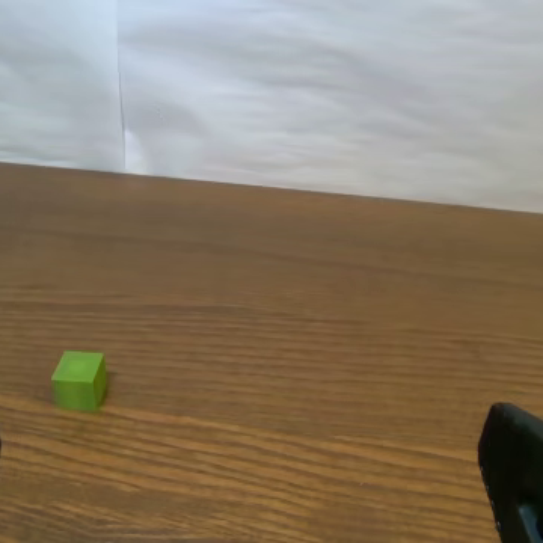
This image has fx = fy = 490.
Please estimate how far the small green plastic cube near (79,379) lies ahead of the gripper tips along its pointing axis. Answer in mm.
146 millimeters
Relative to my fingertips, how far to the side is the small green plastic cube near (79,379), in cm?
left by 10.9 centimeters
